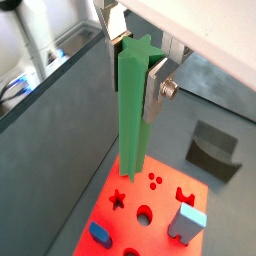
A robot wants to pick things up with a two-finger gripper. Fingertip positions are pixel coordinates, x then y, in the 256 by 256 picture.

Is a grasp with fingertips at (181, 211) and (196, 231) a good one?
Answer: No

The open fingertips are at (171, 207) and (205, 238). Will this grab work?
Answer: Yes

